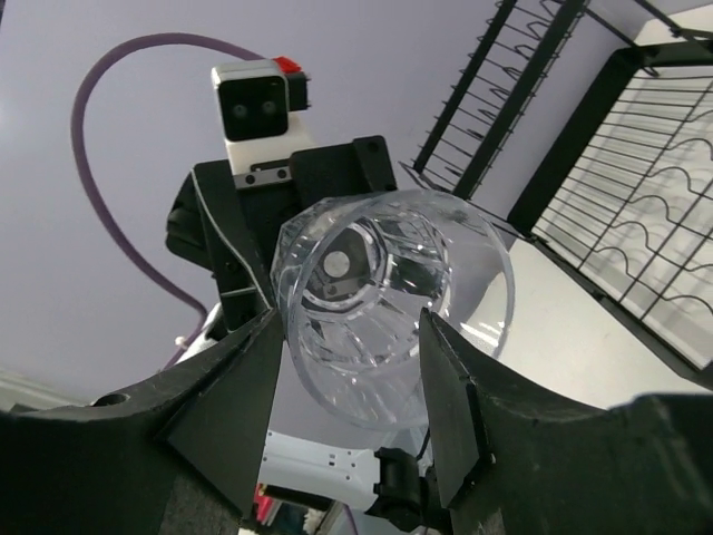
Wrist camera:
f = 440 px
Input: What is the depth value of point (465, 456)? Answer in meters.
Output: 0.080
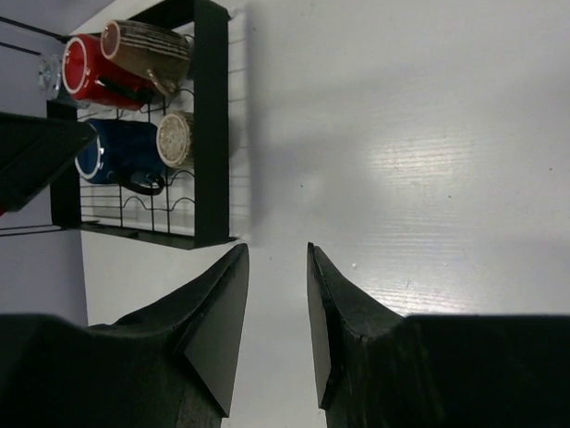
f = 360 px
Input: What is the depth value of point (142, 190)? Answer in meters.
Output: 0.464
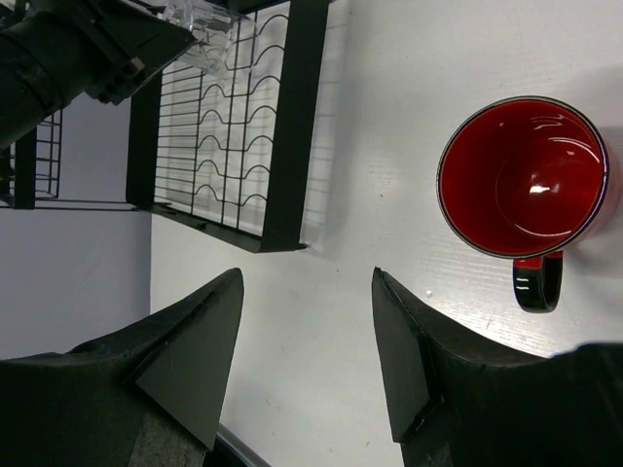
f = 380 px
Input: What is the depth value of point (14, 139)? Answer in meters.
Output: 0.272
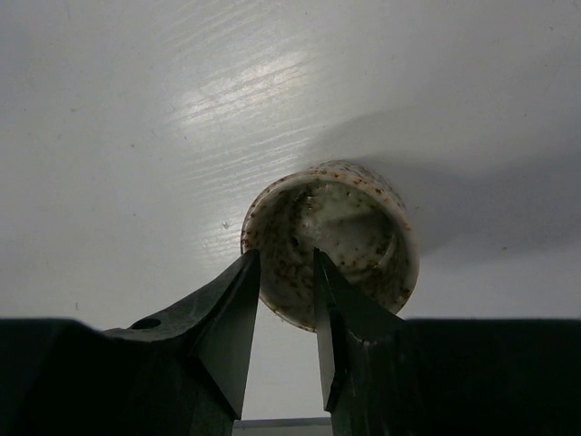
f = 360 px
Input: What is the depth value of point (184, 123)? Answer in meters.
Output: 0.183
